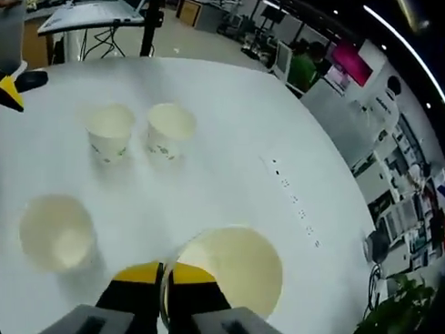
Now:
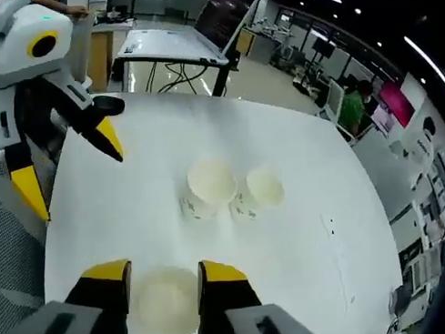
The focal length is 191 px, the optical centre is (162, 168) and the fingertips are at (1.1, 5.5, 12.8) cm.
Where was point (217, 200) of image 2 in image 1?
[116, 135]
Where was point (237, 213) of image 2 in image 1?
[151, 153]
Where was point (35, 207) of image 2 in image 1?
out of view
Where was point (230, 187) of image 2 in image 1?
[129, 122]
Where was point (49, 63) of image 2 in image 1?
out of view
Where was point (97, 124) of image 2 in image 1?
out of view
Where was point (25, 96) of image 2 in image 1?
out of view
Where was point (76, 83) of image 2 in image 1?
out of view
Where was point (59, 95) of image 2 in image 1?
out of view
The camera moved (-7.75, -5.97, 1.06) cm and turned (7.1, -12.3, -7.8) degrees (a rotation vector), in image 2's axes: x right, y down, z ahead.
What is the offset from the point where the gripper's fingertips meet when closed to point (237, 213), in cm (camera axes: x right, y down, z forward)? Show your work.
Match in image 1: (151, 153)
Lens distortion: too large to triangulate
Estimated depth ≈ 30.3 cm
Right of the camera ≈ 12.9 cm
Down from the camera ≈ 7.7 cm
From the fingertips = (right, down, depth) - fingertips = (12.9, 7.7, 30.3) - (1.1, 5.5, 12.8) = (11.8, 2.2, 17.5) cm
Between the fingers? no
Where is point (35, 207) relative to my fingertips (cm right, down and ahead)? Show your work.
Match in image 1: out of view, so can't triangulate
Estimated depth ≈ 13.3 cm
Right of the camera ≈ -10.7 cm
Down from the camera ≈ 3.3 cm
From the fingertips = (right, down, depth) - fingertips = (-10.7, 3.3, 13.3) - (1.1, 5.5, 12.8) = (-11.8, -2.2, 0.5) cm
Between the fingers? no
